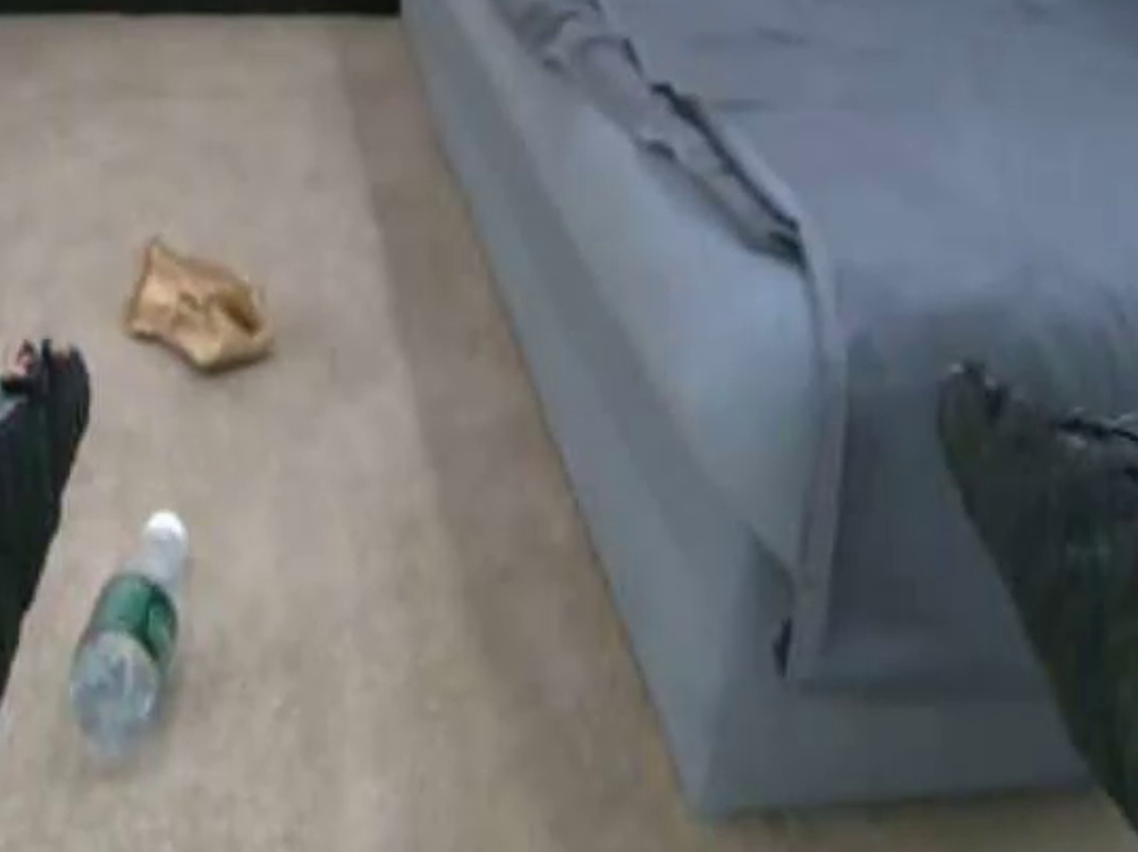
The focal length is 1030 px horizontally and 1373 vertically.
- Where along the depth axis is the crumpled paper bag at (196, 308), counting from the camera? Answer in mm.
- The camera is 1056 millimetres from the crumpled paper bag at (196, 308).
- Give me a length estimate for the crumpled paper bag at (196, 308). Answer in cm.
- 16.0 centimetres.
